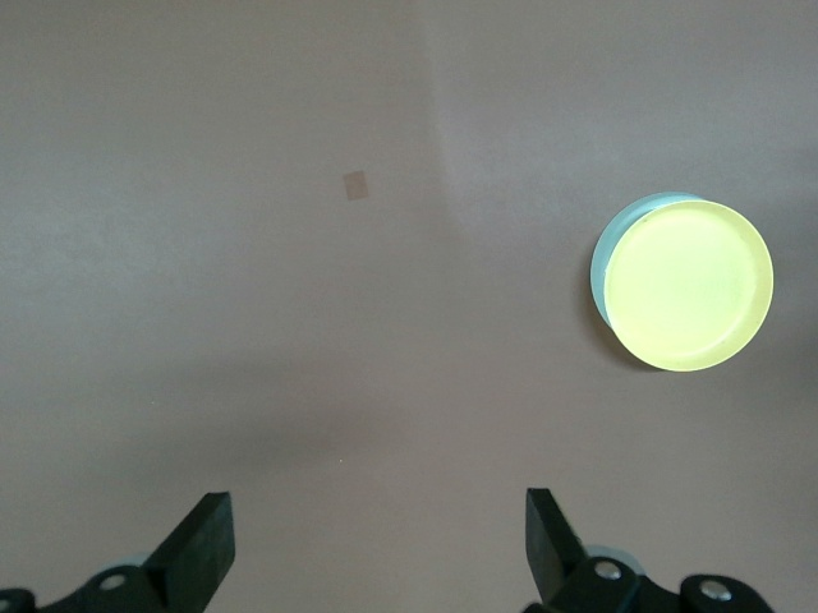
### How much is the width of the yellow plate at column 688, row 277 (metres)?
about 0.183 metres

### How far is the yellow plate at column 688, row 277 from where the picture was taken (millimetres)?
about 555 millimetres

